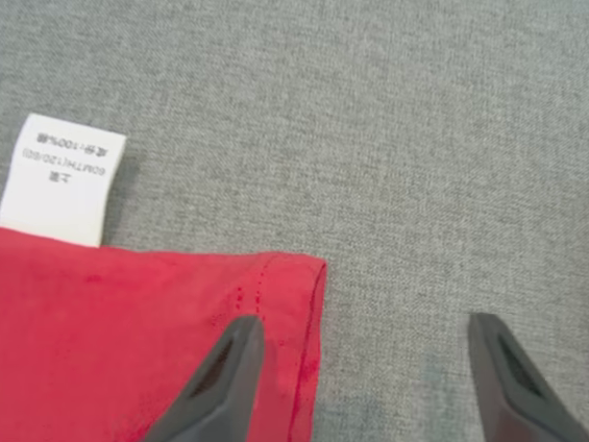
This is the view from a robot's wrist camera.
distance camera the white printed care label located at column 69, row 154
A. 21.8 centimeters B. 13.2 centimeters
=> B. 13.2 centimeters
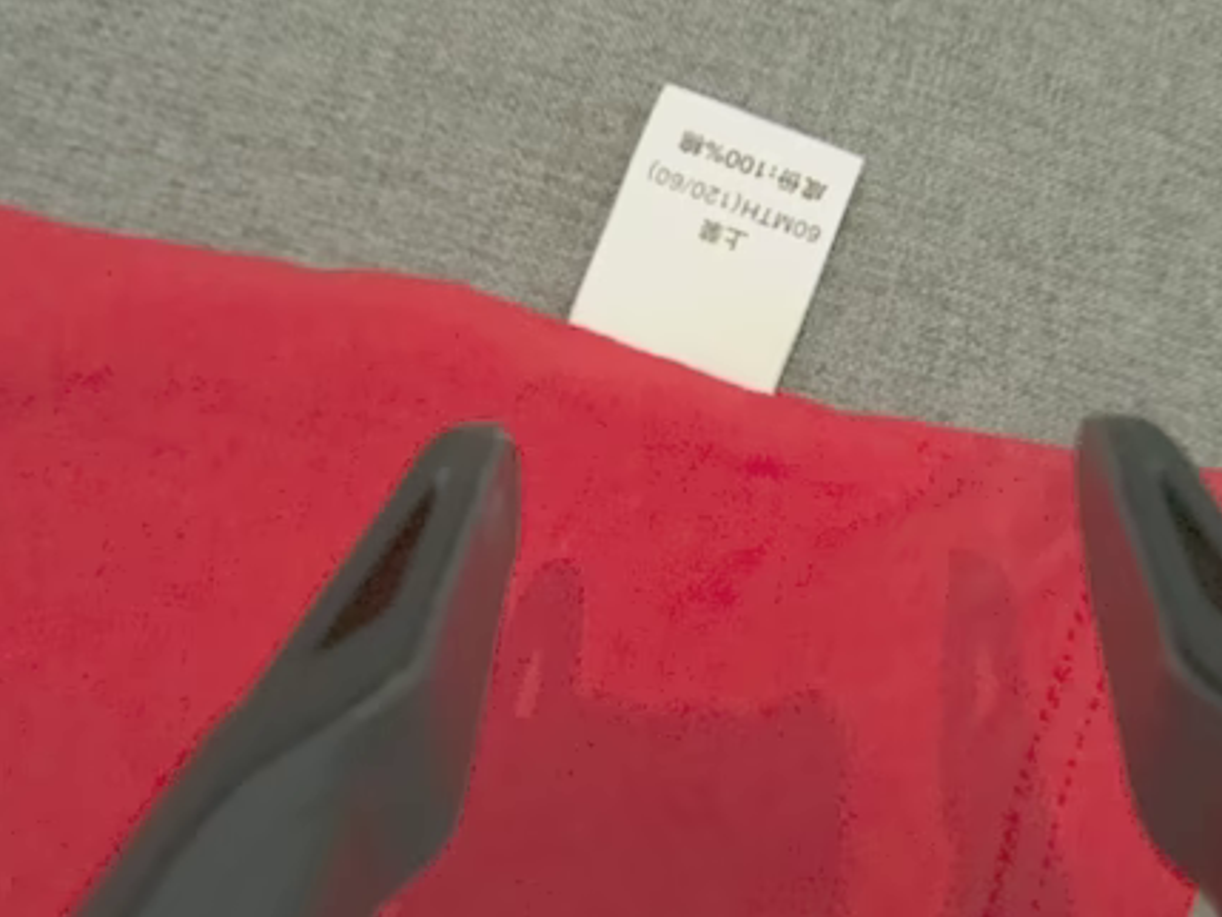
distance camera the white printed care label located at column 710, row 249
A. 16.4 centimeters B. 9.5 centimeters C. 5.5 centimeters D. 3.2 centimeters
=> A. 16.4 centimeters
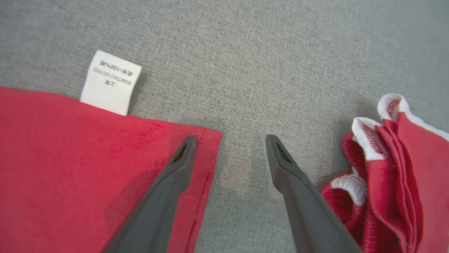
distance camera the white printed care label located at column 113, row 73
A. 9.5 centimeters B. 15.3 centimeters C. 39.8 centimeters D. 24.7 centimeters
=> A. 9.5 centimeters
